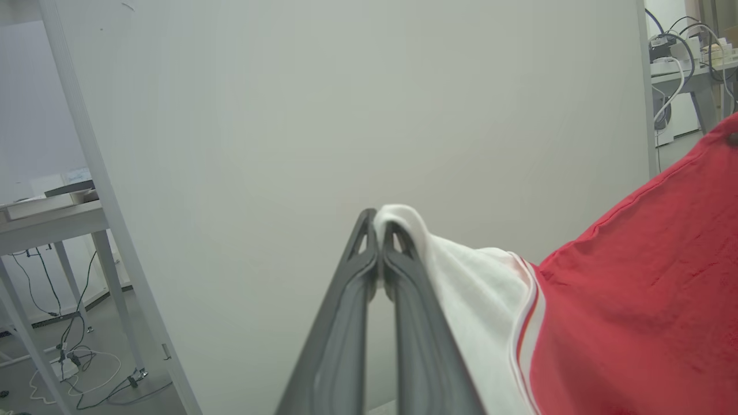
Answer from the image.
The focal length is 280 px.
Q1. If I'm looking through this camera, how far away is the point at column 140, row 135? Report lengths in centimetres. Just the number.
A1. 48.2

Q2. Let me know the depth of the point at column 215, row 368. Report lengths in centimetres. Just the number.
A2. 56.1

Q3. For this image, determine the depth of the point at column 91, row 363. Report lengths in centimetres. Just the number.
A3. 140.7

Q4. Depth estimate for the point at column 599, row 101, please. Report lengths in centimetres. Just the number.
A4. 64.4

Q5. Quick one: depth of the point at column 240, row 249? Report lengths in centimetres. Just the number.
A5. 54.0

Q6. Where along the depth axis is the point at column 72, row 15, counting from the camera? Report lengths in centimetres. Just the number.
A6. 43.6

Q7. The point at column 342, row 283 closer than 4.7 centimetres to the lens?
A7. Nope

